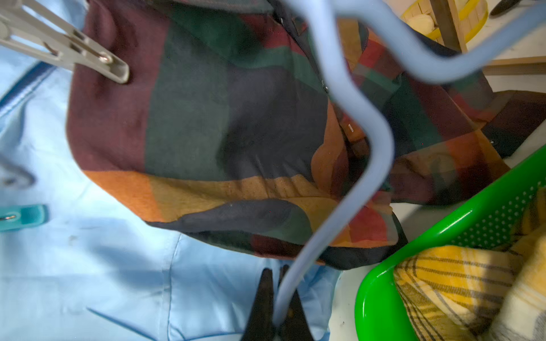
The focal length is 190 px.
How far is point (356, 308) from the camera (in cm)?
25.0
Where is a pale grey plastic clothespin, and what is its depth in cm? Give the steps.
Pixel: (71, 47)
Edges: (54, 64), (70, 24)
Apparent size = √((70 - 54)² + (64 - 24)²) = 43 px
Physical size ≈ 2.2 cm
Distance from the camera = focal length · physical size / apparent size = 190 · 2.2 / 43 = 9.7 cm
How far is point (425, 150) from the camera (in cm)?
30.8
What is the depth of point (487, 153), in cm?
26.8
